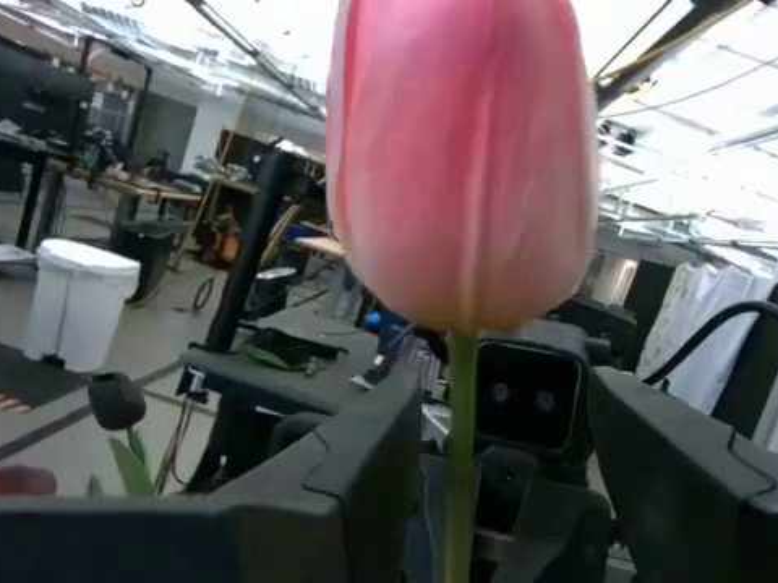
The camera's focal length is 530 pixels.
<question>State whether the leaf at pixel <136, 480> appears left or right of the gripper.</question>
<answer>left</answer>
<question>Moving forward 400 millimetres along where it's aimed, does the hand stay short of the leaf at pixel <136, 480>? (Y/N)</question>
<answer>N</answer>
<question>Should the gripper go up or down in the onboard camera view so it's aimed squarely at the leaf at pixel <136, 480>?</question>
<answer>down</answer>
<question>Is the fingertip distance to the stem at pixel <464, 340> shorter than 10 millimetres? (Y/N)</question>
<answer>N</answer>
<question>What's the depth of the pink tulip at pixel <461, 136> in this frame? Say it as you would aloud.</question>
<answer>seventy-five millimetres</answer>
